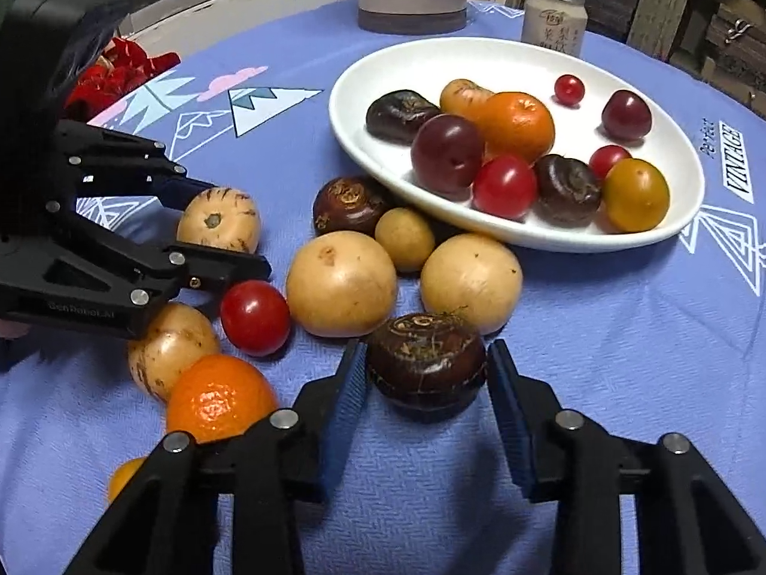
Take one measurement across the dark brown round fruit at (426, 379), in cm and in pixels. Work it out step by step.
Physical size ≈ 3.6 cm
Opposite edges: (426, 313), (426, 417)
Size in pixels = 417 - 313 = 104 px
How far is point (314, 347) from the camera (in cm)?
14.7
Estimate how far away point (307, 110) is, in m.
0.274
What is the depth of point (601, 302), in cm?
16.4
